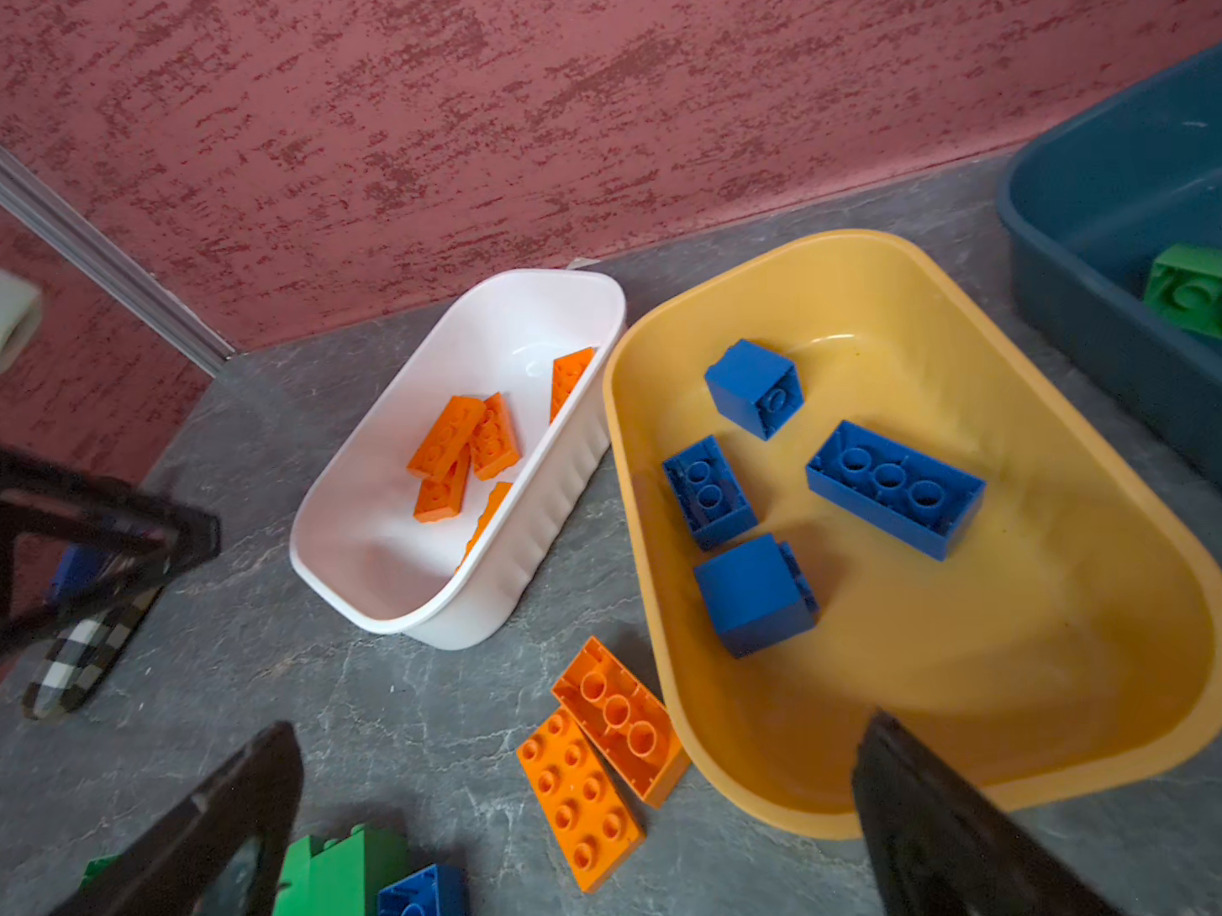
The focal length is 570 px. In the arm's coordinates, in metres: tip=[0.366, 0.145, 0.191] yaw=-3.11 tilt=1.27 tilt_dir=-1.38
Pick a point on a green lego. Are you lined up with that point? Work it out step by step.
Green lego: at (1206, 289)
Going straight down, the gripper lands at: (780, 893)
Offset right in the picture ≈ 0.229 m
Offset up in the picture ≈ 0.172 m
Picture right, in the arm's axes = (cos(yaw), sin(yaw)) = (cos(-3.11), sin(-3.11)) = (-1.000, -0.032)
Picture up, in the arm's axes = (-sin(yaw), cos(yaw)) = (0.032, -1.000)
Move = offset right × picture right + offset up × picture up = 0.229 × (-1.000, -0.032) + 0.172 × (0.032, -1.000) = (-0.223, -0.179) m
Goal = tip + move = (0.366, 0.145) + (-0.223, -0.179) = (0.143, -0.034) m
Length of the move = √((-0.223)² + (-0.179)²) = 0.286 m
Lined up (within 0.02 m)? 0.286 ≥ 0.02, so no
